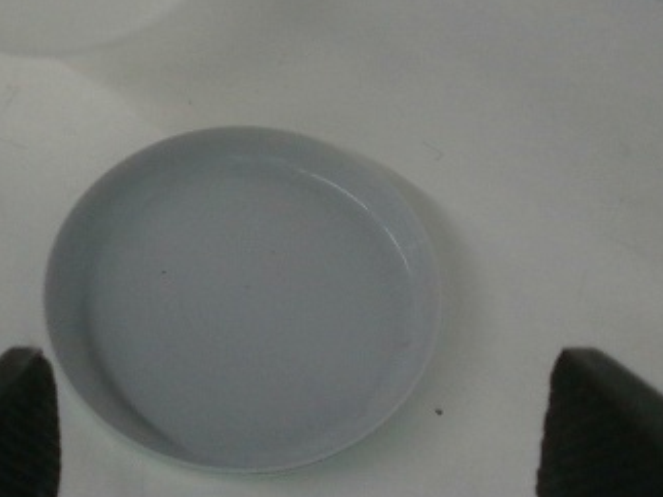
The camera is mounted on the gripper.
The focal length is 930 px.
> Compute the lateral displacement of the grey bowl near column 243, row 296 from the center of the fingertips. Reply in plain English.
The side offset from the fingertips to the grey bowl works out to 1.3 cm left.
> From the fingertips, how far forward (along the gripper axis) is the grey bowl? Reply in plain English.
The along-axis distance from the fingertips to the grey bowl works out to 29.3 cm.
